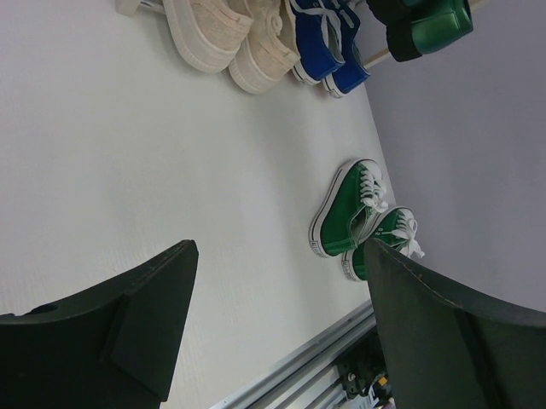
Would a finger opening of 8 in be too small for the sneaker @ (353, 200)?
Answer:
no
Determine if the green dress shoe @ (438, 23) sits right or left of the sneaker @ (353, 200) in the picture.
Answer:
right
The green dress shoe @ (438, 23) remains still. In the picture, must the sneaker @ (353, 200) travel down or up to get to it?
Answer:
up
